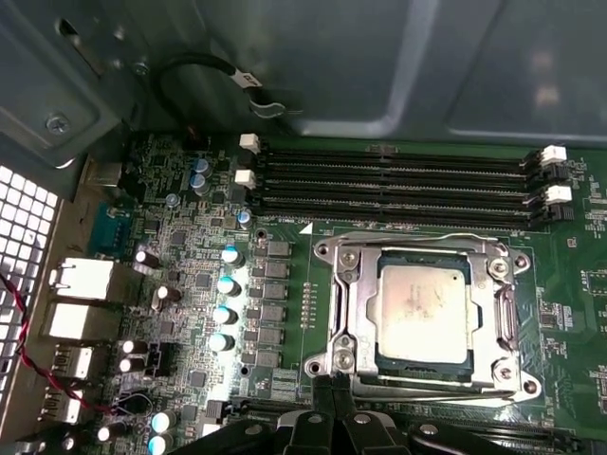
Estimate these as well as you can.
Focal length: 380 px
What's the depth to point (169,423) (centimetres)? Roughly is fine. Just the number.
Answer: 16
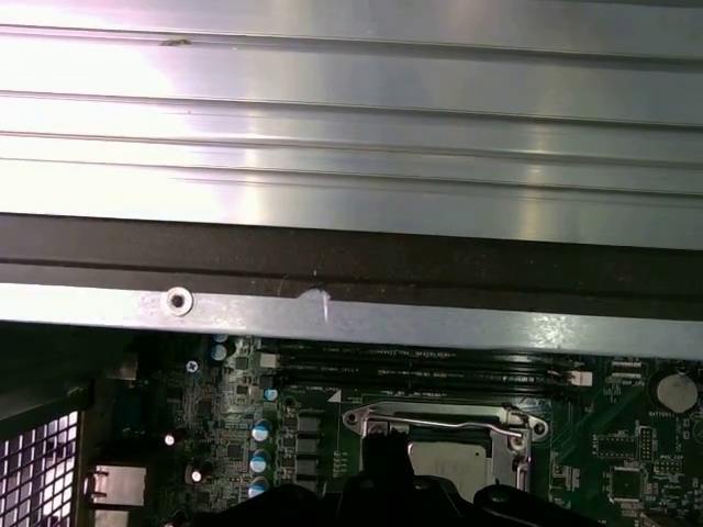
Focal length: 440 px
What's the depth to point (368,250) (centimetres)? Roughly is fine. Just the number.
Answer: 7
